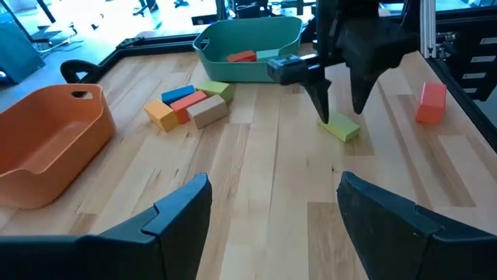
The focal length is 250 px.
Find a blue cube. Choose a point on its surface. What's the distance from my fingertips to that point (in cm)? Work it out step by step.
Where the fingertips would meet: pixel (274, 186), depth: about 11.0 cm
Blue cube: pixel (173, 96), depth: about 45.6 cm
Ahead = object depth - fingertip depth = 45.6 - 11.0 = 34.6 cm
Right of the fingertips: about -15.0 cm
Down from the fingertips: about -10.3 cm
Total distance = sqrt(ahead^2 + right^2 + down^2) = sqrt(34.6^2 + (-15.0)^2 + (-10.3)^2) = 39.1 cm
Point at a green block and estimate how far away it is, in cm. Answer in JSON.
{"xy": [342, 127], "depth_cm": 36.7}
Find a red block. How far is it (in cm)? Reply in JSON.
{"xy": [430, 109], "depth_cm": 35.0}
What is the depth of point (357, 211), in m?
0.089
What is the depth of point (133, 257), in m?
0.048
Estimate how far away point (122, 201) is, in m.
0.338
